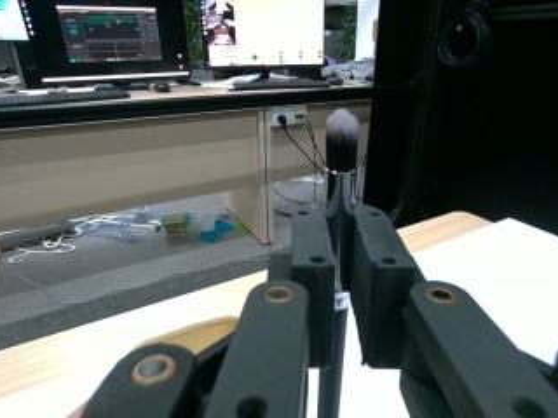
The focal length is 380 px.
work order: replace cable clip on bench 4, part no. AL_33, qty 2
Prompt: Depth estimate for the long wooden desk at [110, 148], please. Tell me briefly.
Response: Roughly 137 centimetres from the viewpoint.

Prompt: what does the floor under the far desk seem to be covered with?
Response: grey carpet

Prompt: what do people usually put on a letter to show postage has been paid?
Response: a stamp

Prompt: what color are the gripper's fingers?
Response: dark grey

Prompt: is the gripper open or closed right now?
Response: closed around a brush

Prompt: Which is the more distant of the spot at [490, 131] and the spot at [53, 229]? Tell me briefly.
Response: The more distant is the spot at [53, 229].

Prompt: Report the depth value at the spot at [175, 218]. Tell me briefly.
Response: 198 centimetres from the camera.

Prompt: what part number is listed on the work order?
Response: AL_33

